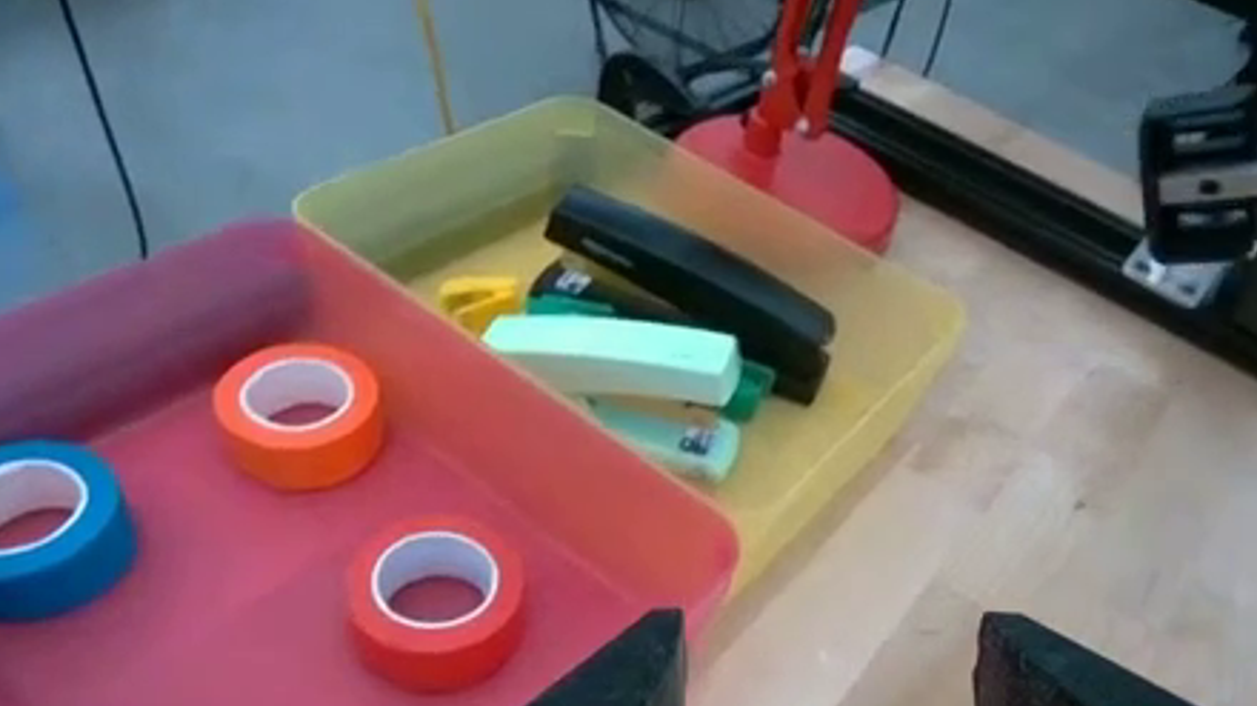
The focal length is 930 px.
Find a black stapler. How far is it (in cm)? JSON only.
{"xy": [689, 275], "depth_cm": 43.6}
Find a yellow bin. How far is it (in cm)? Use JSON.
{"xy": [889, 415], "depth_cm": 41.0}
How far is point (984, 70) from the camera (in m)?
2.99
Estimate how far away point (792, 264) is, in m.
0.47
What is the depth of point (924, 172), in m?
0.63
